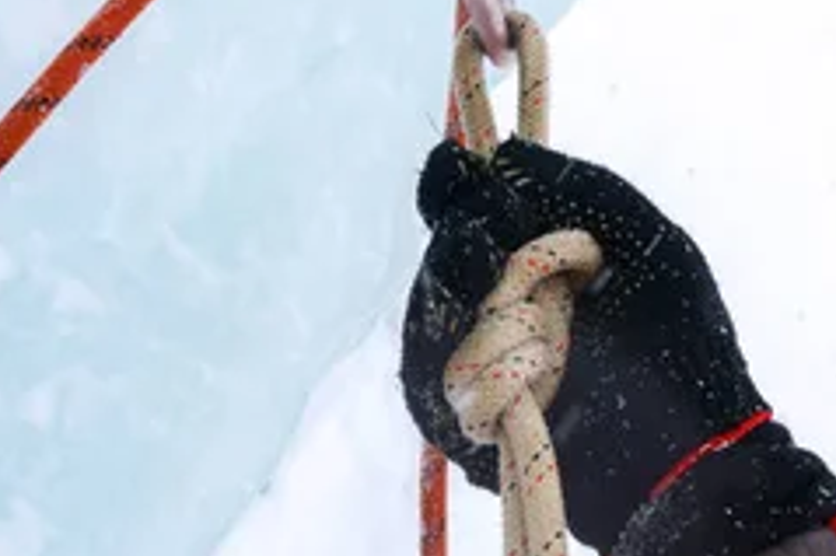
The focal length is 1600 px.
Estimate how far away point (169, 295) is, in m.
0.941
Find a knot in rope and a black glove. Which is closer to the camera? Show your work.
Knot in rope: at (519, 337), depth ≈ 52.3 cm
Black glove: at (620, 379), depth ≈ 61.5 cm
Comparison: 52.3 < 61.5
Answer: knot in rope
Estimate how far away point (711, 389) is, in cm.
60.3
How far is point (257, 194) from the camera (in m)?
0.996
